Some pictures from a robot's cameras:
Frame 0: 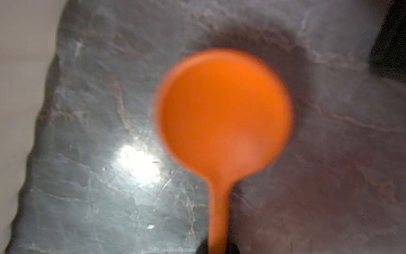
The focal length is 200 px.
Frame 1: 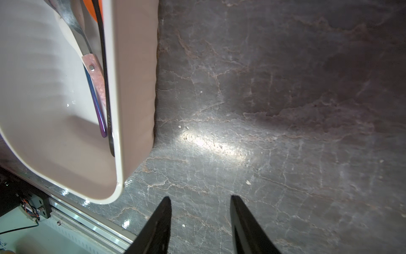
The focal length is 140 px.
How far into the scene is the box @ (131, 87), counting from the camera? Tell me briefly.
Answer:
About 105 millimetres from the camera.
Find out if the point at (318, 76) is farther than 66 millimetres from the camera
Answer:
Yes.
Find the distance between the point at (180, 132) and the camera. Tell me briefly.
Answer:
The depth is 165 millimetres.
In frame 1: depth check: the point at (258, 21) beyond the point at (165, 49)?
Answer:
No.
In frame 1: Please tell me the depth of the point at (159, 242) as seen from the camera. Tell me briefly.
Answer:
Estimated at 77 millimetres.
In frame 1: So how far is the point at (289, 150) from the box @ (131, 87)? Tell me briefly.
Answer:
It's about 146 millimetres.
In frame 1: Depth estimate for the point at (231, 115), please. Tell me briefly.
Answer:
141 millimetres or so.
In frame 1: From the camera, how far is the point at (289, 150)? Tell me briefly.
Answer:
It's about 135 millimetres away.
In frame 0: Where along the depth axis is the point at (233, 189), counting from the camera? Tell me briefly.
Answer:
The depth is 81 millimetres.
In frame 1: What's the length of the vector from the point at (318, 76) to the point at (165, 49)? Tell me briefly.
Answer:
The distance is about 135 millimetres.
